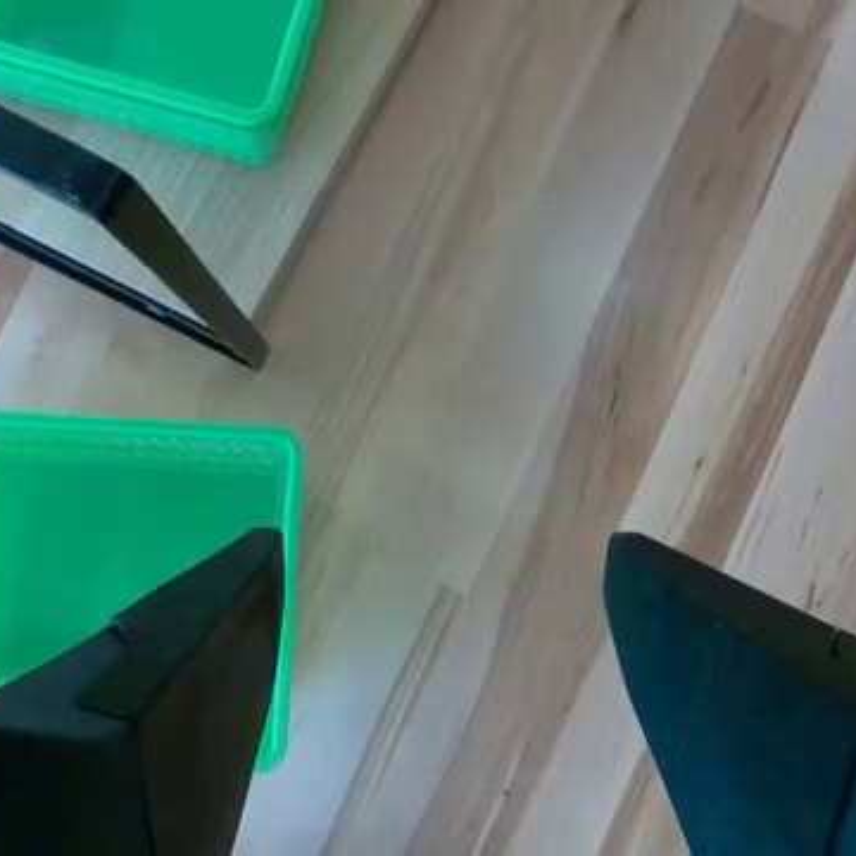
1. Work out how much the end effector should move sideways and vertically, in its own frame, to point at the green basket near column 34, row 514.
left by 0.156 meters, down by 0.082 meters
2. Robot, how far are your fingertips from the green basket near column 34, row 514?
0.257 meters
